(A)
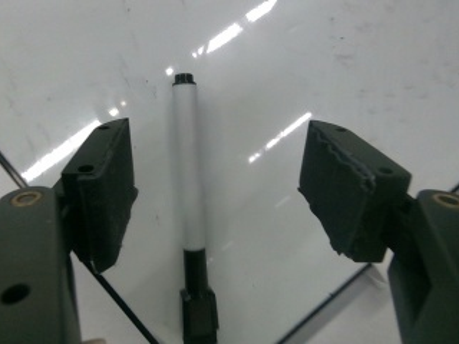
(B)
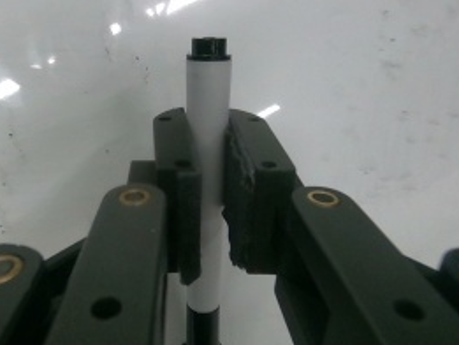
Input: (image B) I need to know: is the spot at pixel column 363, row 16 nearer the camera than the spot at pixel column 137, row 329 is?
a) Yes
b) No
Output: b)
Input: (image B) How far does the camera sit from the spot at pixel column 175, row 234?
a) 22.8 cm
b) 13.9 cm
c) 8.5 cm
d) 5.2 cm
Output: c)
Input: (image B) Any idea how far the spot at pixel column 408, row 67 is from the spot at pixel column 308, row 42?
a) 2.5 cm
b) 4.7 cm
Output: b)
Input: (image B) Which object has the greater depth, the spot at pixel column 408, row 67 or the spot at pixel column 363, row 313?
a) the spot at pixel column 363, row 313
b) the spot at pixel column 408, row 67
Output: b)
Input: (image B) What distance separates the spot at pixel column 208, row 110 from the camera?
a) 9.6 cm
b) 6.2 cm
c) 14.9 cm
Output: a)
